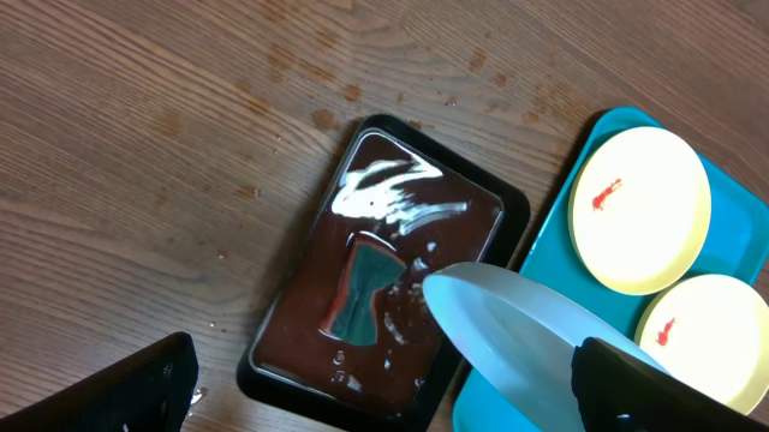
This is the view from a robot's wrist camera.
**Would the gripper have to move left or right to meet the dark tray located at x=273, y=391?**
My answer: left.

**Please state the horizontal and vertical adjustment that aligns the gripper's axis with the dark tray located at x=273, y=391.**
Move the gripper 104 mm to the left and 230 mm down.

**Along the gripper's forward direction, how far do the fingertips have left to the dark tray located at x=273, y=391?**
About 179 mm along the axis.

